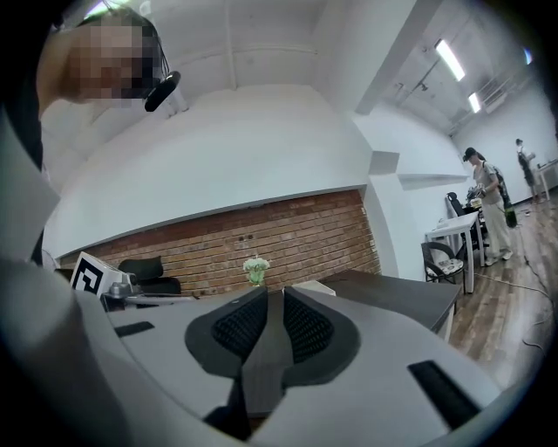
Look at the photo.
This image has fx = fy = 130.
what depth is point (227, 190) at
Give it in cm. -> About 92.9 centimetres
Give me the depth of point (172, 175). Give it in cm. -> About 92.3 centimetres
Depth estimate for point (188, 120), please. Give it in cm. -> About 108.0 centimetres
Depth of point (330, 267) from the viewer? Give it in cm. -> About 98.9 centimetres
